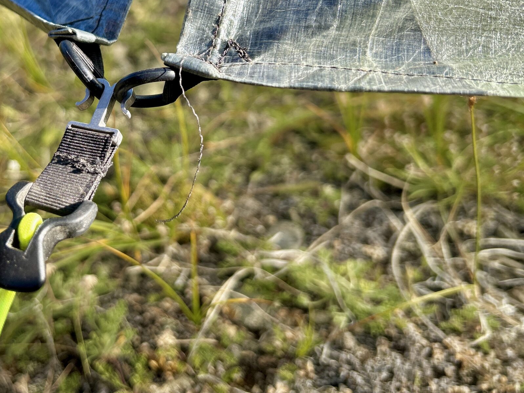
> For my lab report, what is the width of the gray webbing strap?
Approximately 0.5 inches.
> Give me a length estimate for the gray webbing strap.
Approximately 1.0 inches.
